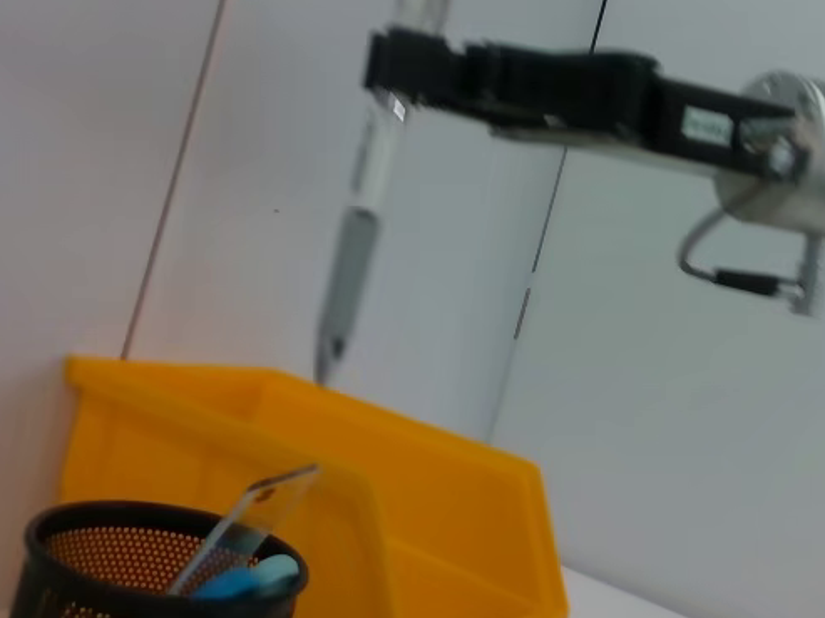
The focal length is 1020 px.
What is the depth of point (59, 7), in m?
0.434
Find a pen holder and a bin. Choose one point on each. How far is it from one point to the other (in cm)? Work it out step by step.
Pen holder: at (104, 560), depth: about 33.3 cm
Bin: at (420, 533), depth: about 52.4 cm
Difference in the image plane: about 9.7 cm
Depth difference = 52.4 - 33.3 = 19.1 cm
Distance = sqrt(difference in the image plane^2 + depth difference^2) = sqrt(9.7^2 + 19.1^2) = 21.4 cm
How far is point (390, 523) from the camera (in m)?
0.532
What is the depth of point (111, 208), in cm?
47.8
